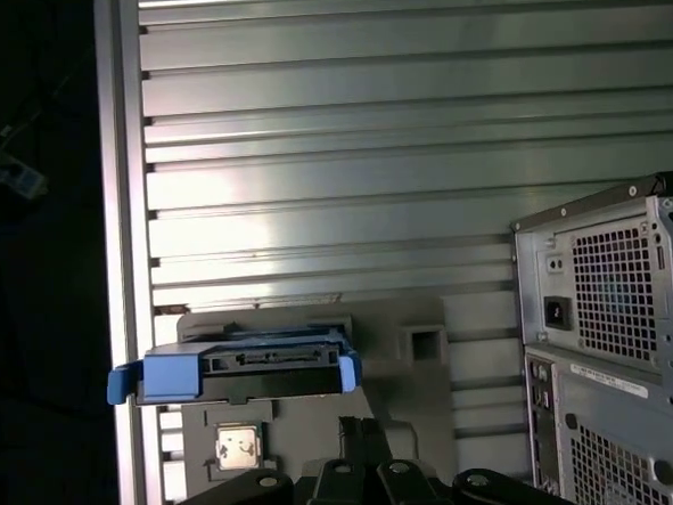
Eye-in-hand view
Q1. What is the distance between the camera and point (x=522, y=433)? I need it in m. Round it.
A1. 0.37 meters

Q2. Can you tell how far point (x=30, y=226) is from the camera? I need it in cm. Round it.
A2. 118 centimeters

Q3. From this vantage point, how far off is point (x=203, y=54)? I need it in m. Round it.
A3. 0.39 meters

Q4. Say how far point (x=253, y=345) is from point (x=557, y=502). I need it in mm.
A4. 170 millimeters

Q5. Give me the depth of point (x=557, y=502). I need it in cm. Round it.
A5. 9 centimeters

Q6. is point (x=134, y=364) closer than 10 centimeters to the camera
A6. nope

